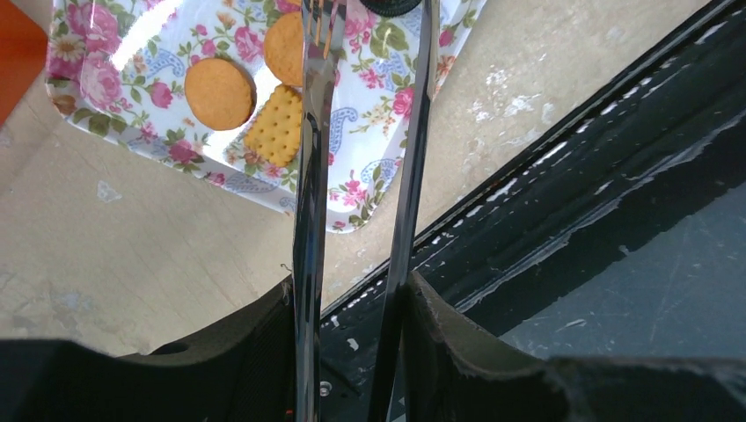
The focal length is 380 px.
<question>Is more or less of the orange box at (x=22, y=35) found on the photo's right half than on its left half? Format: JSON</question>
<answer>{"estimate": "less"}</answer>
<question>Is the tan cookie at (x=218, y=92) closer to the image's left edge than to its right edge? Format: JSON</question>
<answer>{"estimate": "yes"}</answer>
